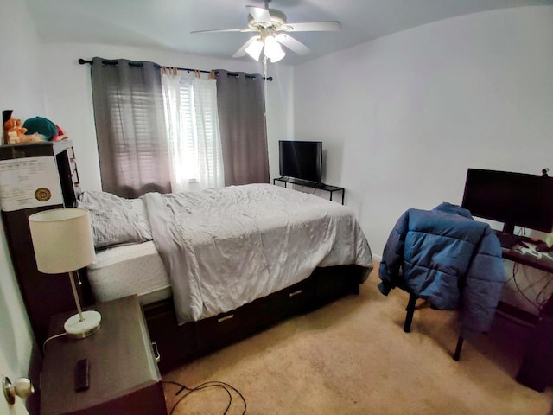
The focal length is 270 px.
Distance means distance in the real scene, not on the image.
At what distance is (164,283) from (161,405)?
2.52ft

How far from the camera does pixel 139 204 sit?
8.02 ft

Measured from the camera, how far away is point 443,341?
2.02 m

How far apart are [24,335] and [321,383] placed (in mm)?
1557

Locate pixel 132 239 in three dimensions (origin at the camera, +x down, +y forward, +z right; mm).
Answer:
(198, 1711, -901)

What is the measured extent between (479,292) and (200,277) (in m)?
1.70

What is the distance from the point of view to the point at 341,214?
2316 mm

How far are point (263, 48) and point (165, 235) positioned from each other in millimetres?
1624

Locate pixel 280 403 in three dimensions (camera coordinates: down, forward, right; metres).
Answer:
(1.12, 1.57, 0.02)

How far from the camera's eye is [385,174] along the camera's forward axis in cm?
303

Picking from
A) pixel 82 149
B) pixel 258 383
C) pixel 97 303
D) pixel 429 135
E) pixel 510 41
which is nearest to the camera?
pixel 97 303

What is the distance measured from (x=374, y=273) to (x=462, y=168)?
1.33m

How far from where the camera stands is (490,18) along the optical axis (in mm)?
2078

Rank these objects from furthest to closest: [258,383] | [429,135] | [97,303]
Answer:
[429,135] > [258,383] > [97,303]

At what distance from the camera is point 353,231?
7.70 feet

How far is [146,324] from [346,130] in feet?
9.63

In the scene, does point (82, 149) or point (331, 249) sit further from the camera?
point (82, 149)

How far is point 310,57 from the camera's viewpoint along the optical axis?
11.7 ft

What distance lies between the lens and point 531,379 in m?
1.64

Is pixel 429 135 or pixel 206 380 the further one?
pixel 429 135

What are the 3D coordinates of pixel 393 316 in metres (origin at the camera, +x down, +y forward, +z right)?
(0.92, 2.29, 0.98)

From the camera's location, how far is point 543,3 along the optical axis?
6.03ft

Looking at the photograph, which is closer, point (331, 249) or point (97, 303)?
point (97, 303)
